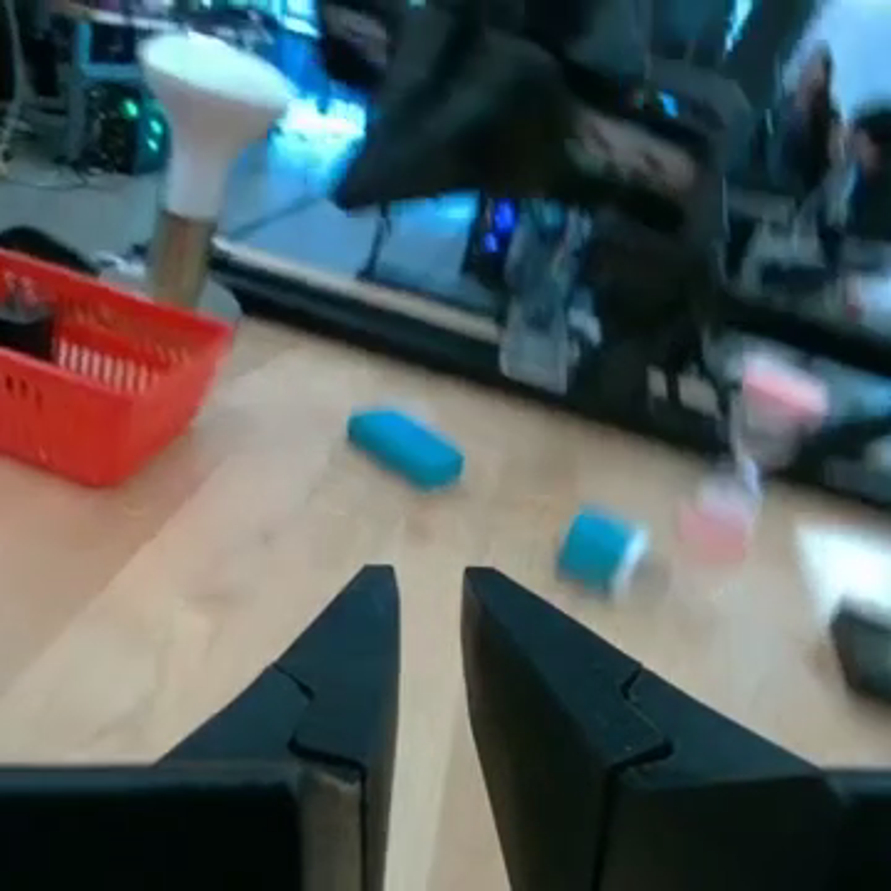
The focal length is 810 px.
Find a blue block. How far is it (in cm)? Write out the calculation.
Pixel: (414, 454)
Edge pixels: (355, 415), (456, 478)
Size in the image = sqrt((456 - 355)^2 + (478 - 415)^2) = 119 px
True size ≈ 6.7 cm
Distance = focal length * true size / size in the image = 810 * 6.7 / 119 = 45.6 cm
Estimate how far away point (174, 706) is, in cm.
26.2
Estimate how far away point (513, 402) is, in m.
0.579
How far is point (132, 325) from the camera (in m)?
0.422
